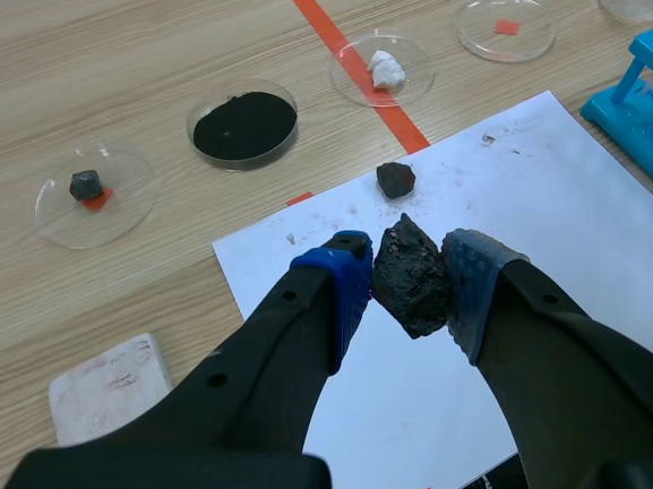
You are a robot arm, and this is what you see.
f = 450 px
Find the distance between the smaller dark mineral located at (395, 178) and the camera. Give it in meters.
About 0.32 m.
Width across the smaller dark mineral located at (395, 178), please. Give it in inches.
It measures about 1 in.
